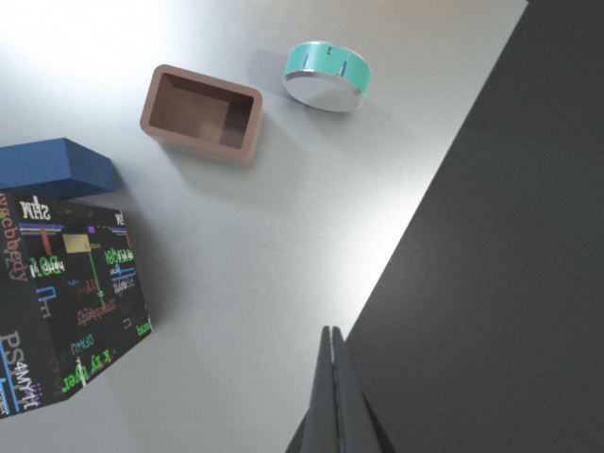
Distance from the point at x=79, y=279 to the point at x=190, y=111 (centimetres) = 21
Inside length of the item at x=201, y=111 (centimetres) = 9
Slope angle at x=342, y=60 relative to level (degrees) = 11
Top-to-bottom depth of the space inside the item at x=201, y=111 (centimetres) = 4
